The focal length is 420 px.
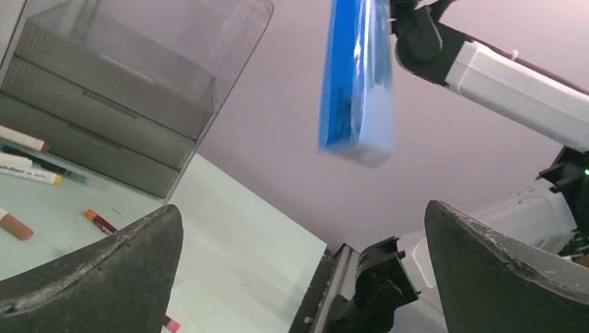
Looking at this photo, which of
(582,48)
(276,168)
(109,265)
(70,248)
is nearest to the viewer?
(109,265)

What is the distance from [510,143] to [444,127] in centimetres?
12.5

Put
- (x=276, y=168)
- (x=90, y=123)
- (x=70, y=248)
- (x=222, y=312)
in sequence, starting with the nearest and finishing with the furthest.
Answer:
(x=70, y=248)
(x=222, y=312)
(x=90, y=123)
(x=276, y=168)

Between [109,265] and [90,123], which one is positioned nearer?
[109,265]

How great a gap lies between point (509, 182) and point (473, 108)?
15.7cm

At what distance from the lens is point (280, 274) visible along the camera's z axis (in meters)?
0.640

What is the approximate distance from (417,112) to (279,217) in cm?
33.2

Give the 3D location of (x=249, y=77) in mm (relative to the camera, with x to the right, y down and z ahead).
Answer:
(-90, -181, 857)

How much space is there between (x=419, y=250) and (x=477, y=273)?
1.366ft

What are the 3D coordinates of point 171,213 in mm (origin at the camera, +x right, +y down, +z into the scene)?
(-40, 15, 139)

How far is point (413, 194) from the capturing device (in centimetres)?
82.6

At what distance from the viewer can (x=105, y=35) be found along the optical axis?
0.518 meters

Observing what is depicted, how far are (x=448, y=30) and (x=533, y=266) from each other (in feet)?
1.347

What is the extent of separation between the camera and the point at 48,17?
1.632 ft

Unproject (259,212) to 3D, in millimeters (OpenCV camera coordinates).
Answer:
(-64, 85, 785)

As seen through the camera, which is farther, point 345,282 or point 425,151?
point 425,151

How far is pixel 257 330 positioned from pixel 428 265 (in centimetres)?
21.7

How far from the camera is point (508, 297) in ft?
0.286

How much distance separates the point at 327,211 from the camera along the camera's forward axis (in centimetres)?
87.0

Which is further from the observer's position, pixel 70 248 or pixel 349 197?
pixel 349 197

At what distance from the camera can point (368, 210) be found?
852 millimetres

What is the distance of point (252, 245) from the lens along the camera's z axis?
671mm

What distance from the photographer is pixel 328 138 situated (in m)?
0.190
